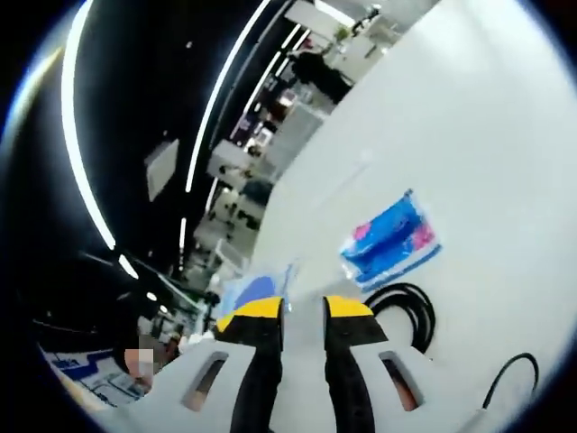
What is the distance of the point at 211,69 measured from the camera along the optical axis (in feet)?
8.918

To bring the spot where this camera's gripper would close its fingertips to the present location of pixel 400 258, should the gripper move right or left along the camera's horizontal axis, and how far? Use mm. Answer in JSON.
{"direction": "right", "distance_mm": 117}

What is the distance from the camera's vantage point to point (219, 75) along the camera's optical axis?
3.019m

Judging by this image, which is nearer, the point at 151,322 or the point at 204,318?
the point at 204,318

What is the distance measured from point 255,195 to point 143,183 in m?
2.191

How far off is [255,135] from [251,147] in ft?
2.459

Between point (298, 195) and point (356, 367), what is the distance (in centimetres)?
67.6

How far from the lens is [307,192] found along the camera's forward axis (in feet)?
2.072

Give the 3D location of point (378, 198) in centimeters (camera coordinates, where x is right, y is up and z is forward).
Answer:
(13.9, 2.2, 31.0)

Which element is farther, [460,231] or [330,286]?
[330,286]

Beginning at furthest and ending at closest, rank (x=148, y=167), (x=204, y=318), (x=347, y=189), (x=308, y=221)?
(x=148, y=167), (x=204, y=318), (x=308, y=221), (x=347, y=189)

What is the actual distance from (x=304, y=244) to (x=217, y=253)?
1192mm

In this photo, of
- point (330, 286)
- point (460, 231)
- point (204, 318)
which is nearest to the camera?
point (460, 231)

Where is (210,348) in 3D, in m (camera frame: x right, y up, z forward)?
(-0.029, -0.046, 0.046)

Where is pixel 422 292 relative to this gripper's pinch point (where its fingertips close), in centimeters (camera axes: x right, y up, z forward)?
(12.2, -3.2, 3.1)

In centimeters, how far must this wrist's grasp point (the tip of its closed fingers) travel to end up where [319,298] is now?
22.2

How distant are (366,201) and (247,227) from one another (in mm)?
4415

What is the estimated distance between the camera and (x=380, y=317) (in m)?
0.195

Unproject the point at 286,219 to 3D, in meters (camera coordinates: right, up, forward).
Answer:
(-0.044, -0.032, 0.710)

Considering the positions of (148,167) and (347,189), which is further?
(148,167)

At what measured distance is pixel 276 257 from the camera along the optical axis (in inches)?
24.48

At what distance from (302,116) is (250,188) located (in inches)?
106.91

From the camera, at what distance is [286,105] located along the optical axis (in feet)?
9.918

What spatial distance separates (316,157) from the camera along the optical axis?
727 millimetres

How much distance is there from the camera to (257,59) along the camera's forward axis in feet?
12.941

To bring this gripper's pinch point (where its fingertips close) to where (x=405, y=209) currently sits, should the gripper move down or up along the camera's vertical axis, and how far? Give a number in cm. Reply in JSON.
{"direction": "up", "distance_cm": 5.7}

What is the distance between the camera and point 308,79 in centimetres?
221.6
